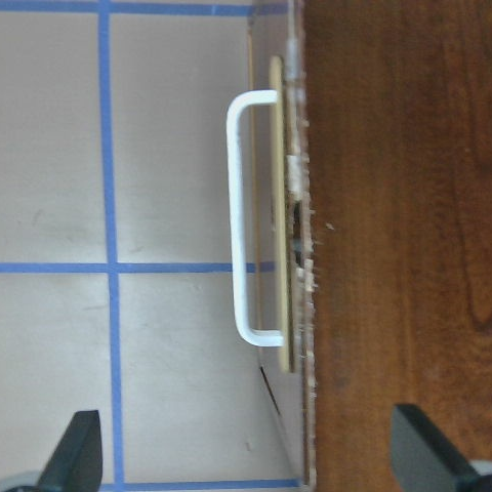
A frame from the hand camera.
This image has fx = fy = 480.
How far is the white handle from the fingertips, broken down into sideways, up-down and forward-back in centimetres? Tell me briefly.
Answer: 1.8cm to the right, 13.4cm up and 15.1cm forward, gripper frame.
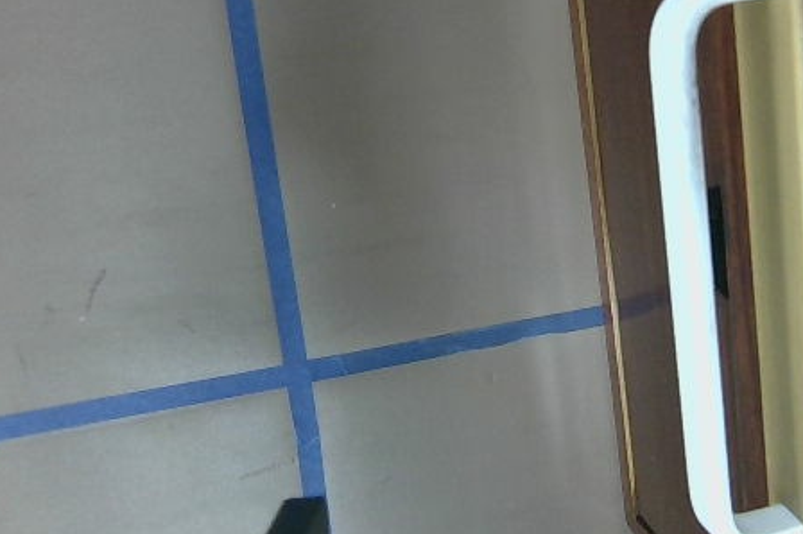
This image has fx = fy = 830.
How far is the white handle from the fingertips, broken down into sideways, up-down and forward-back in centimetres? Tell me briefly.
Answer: 6.0cm to the right, 4.4cm down and 7.6cm forward, gripper frame.
